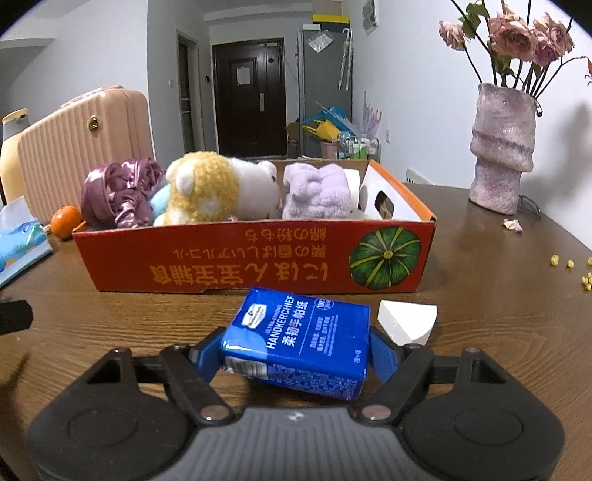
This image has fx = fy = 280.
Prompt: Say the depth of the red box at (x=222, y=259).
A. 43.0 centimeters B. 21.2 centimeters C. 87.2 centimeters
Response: B

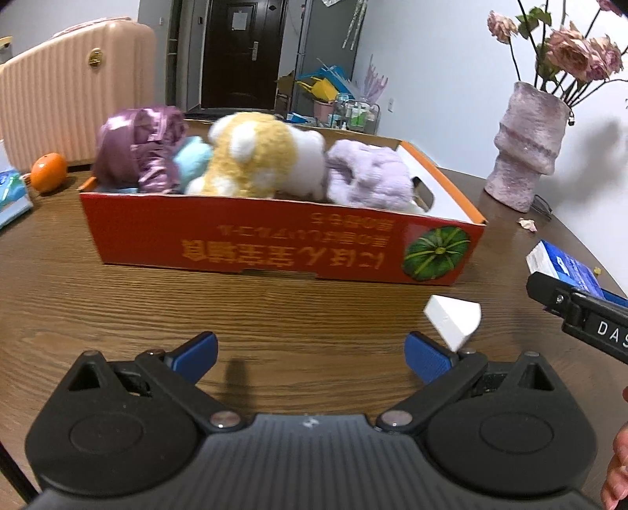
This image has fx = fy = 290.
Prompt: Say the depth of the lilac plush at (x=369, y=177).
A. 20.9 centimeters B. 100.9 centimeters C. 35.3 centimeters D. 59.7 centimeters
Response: A

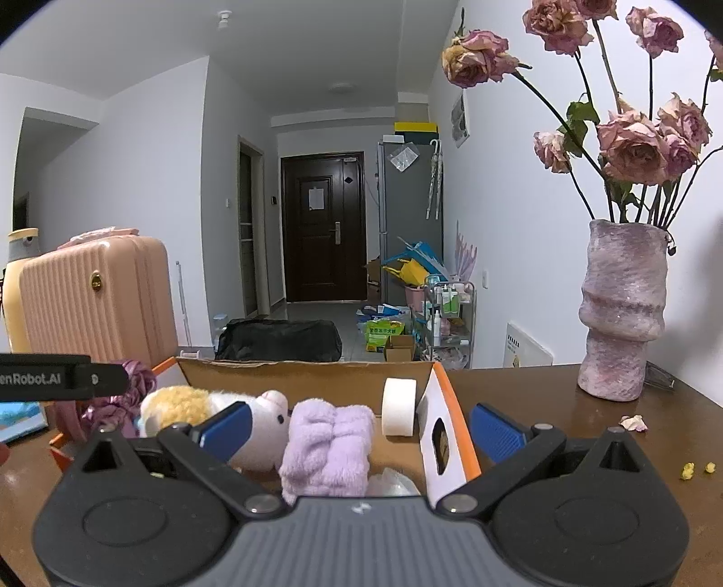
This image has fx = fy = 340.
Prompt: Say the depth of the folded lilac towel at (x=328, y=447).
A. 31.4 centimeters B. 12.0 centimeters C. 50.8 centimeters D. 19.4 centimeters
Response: D

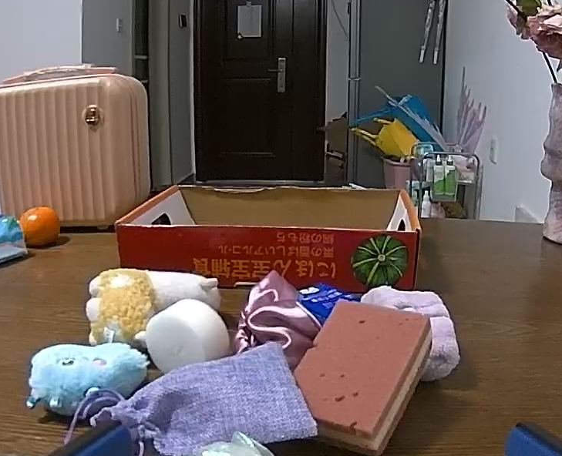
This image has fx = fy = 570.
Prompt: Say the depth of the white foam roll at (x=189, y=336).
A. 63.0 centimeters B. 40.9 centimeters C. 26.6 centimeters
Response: B

